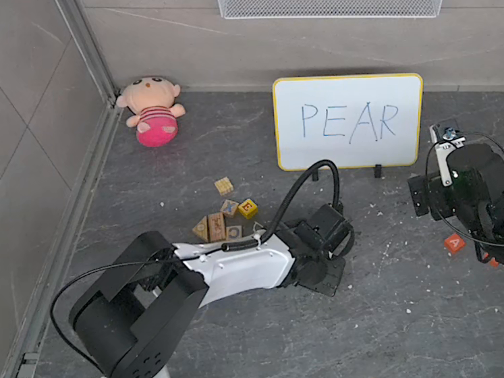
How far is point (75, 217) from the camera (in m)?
1.052
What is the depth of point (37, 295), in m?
0.955
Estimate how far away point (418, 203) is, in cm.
75.2
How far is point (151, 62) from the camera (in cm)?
120.9
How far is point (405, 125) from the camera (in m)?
1.019
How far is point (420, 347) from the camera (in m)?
0.849
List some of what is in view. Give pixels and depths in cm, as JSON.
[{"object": "pink plush doll", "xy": [151, 102], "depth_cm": 111.6}]
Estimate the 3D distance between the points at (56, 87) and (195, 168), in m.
0.330
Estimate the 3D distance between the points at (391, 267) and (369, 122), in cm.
29.1
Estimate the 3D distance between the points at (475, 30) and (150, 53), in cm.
76.8
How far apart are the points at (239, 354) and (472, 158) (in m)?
0.527
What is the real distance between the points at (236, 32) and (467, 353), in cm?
81.2
